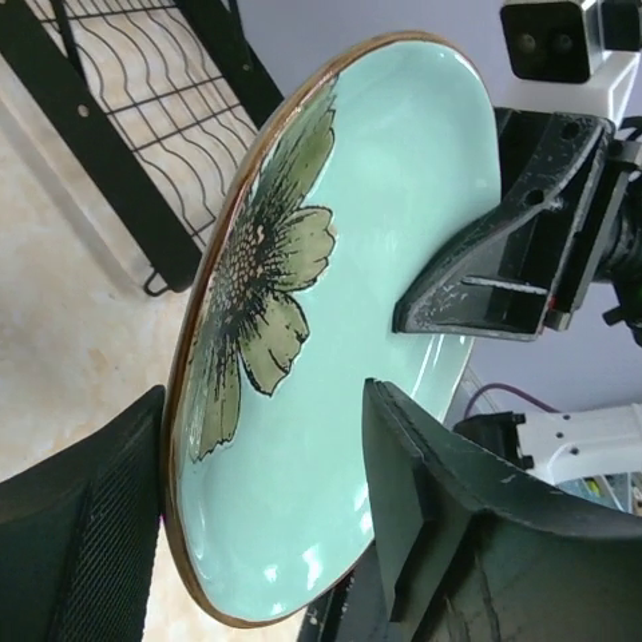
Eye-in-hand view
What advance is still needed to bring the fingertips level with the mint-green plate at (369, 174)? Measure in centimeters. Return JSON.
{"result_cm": 7.6}
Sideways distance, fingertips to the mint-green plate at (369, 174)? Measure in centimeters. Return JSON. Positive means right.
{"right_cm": 3.1}
